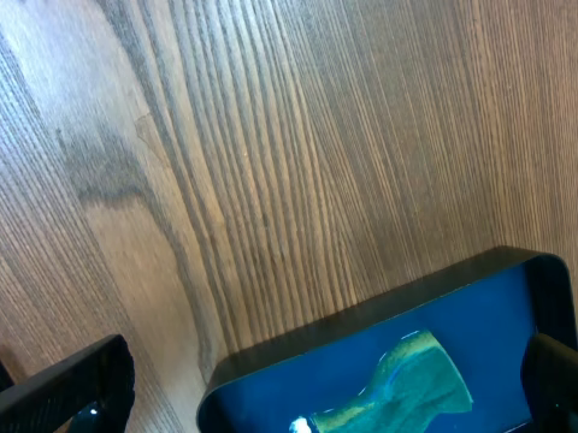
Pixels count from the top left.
Comparing the point at column 55, row 78 and the blue tray at column 508, row 302, the more distant object is the blue tray at column 508, row 302.
Comparing the point at column 394, row 193 and the point at column 99, row 390, the more distant object is the point at column 394, row 193.
Comparing the point at column 84, row 152 and the point at column 454, row 319, the more distant object is the point at column 454, row 319.
The segment joining the blue tray at column 508, row 302 and the point at column 55, row 78 has a length of 34.6 centimetres.
